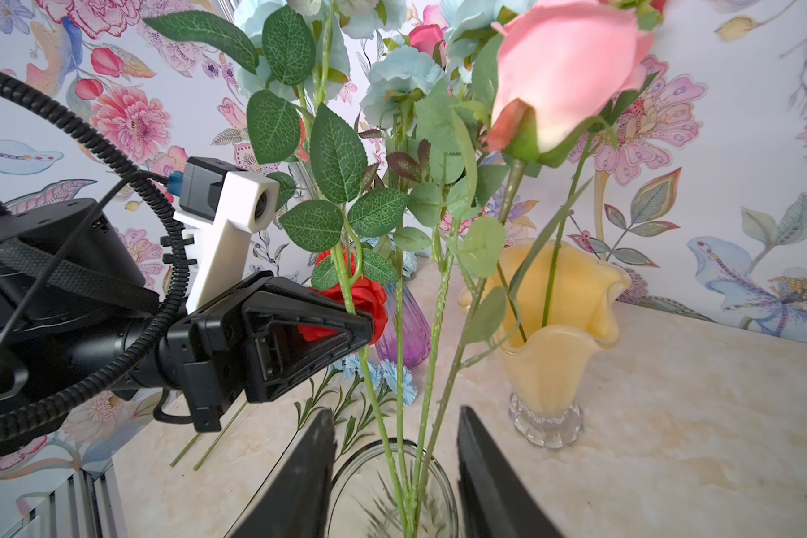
Suppose the camera faces due south. Is the red rose seen at (366, 292) on the east or west side of the yellow vase seen at (546, 363)?
[A] east
[B] west
-> A
If this photo were rotated 90 degrees clockwise, would the stem seen at (555, 254) end up above or below the red rose seen at (366, 292)?
[A] above
[B] below
-> B
